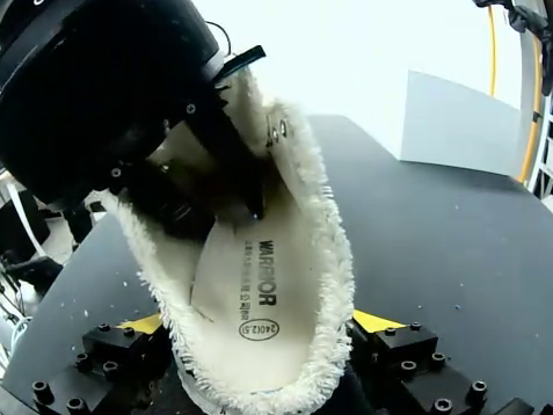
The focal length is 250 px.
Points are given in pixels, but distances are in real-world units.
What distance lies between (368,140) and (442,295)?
345 millimetres

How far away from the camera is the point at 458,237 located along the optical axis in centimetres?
18.0

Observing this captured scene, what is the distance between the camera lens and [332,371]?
2.67 inches

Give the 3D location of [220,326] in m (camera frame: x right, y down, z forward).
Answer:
(-0.024, 0.052, 0.097)

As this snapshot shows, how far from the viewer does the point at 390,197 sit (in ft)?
0.785

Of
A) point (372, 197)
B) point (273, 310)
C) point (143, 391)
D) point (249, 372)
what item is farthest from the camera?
point (372, 197)

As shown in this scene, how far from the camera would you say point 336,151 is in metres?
0.364

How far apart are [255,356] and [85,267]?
169mm

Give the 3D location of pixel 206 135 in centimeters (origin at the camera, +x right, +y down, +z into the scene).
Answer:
(-3.5, -3.8, 11.8)

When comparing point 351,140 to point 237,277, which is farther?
point 351,140

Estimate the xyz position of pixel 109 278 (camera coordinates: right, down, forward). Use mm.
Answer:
(-124, 51, 146)

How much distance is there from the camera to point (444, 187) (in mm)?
264

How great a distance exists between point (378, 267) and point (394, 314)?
0.134 feet

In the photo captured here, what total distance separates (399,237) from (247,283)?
134mm

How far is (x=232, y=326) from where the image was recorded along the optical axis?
0.328ft

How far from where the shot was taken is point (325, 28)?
0.660m

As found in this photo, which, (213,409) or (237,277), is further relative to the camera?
(237,277)

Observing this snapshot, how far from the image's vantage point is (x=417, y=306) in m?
0.125

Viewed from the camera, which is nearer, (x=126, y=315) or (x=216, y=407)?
(x=216, y=407)

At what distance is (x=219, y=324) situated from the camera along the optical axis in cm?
9.9

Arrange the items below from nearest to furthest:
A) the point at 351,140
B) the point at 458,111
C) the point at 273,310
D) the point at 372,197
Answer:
1. the point at 273,310
2. the point at 372,197
3. the point at 458,111
4. the point at 351,140

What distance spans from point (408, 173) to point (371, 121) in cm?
18.7

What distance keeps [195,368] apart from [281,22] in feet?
2.947
